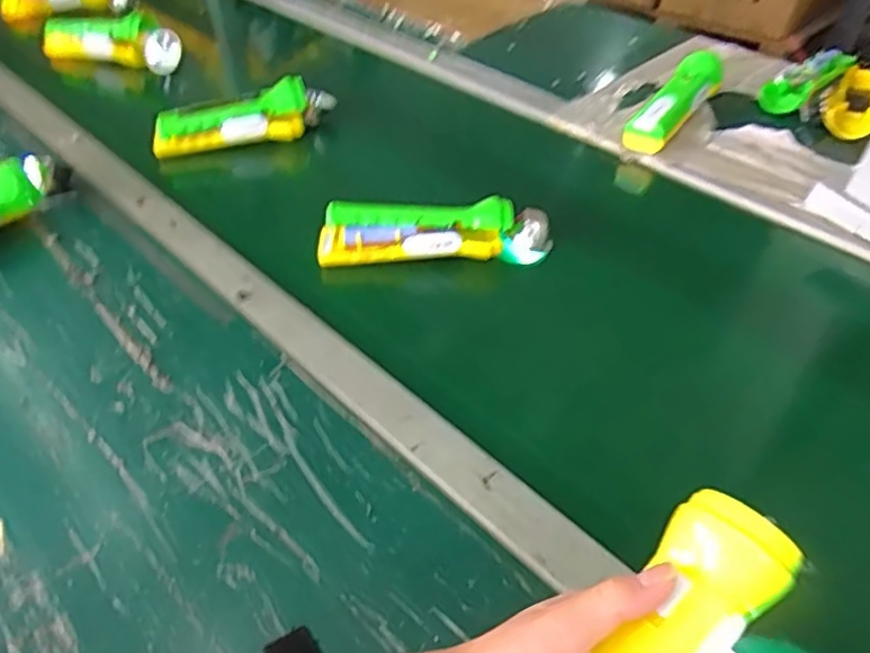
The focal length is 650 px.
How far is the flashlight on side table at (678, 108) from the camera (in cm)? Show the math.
Endpoints: (718, 55), (624, 149)
Real size ≈ 15.1 cm
Size in pixels = √((718 - 624)² + (149 - 55)²) = 133 px
Depth = focal length · real size / size in pixels = 650 · 15.1 / 133 = 73.8 cm
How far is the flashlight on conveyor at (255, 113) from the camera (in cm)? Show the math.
Endpoints: (152, 151), (335, 97)
Real size ≈ 21.2 cm
Size in pixels = √((335 - 152)² + (151 - 97)²) = 191 px
Depth = focal length · real size / size in pixels = 650 · 21.2 / 191 = 72.1 cm
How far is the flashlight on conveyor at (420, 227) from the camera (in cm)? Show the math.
Endpoints: (319, 233), (549, 230)
Real size ≈ 20.6 cm
Size in pixels = √((549 - 319)² + (233 - 230)²) = 230 px
Depth = focal length · real size / size in pixels = 650 · 20.6 / 230 = 58.2 cm
